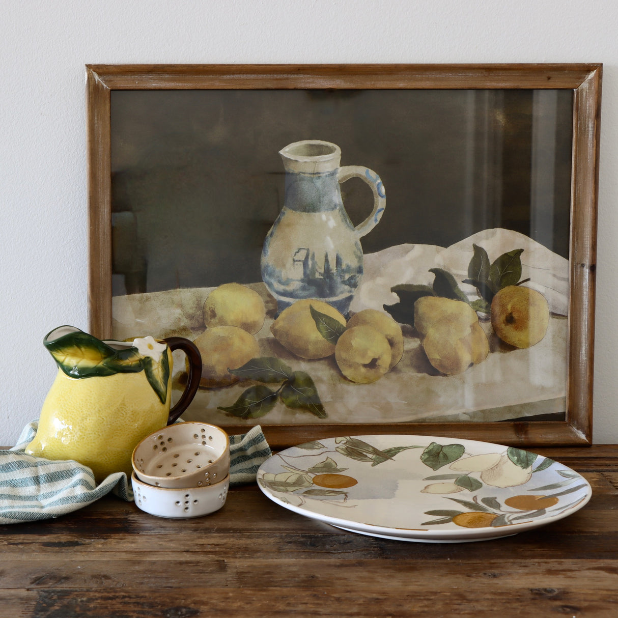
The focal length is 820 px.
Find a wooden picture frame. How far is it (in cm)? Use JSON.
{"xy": [383, 82], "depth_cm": 115.1}
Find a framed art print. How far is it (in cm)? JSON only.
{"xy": [354, 242], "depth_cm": 116.7}
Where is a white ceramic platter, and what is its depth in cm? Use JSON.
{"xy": [423, 487], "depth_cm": 102.6}
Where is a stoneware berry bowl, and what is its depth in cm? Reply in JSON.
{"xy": [179, 499], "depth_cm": 94.1}
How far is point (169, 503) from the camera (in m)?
0.942
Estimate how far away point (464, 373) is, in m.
1.181
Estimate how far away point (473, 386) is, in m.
1.183
